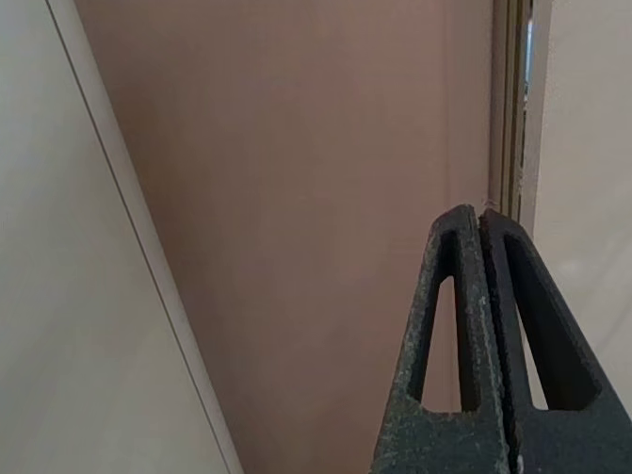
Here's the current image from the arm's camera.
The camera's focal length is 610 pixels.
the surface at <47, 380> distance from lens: 40.8 centimetres.
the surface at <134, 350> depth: 51.0 centimetres.
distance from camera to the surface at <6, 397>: 37.3 centimetres.
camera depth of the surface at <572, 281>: 45.4 centimetres.
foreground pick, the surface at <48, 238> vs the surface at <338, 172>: The surface at <48, 238>.
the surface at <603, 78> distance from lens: 36.7 centimetres.
